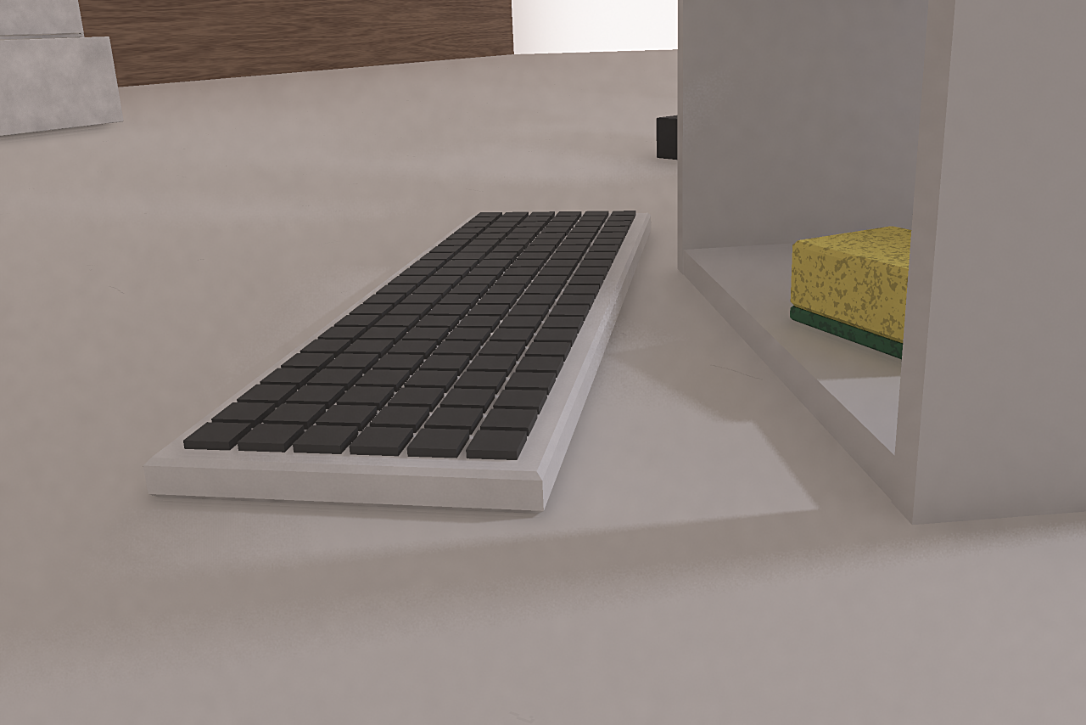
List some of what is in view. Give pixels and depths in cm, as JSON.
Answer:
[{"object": "keyboard", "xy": [430, 378], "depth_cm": 37.4}]

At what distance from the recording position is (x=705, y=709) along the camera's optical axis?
21.4 centimetres

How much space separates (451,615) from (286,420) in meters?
0.117

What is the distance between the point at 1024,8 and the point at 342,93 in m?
2.526

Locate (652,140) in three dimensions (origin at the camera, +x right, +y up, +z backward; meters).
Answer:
(0.138, 0.279, -1.257)

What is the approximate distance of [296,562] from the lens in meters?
0.281

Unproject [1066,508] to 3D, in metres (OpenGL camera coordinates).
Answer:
(0.151, -0.042, -0.289)

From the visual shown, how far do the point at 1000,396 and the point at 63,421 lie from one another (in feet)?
1.110

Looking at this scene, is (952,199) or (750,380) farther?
(750,380)

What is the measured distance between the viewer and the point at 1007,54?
0.247m

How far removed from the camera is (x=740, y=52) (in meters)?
0.546

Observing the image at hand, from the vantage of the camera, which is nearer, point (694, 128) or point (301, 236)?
point (694, 128)

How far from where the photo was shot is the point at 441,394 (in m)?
0.361

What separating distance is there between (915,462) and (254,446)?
20.2cm

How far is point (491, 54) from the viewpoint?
578.0 cm

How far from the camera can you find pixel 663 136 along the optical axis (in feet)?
3.530

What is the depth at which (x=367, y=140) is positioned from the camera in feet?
4.629

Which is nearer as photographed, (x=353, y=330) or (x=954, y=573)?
(x=954, y=573)
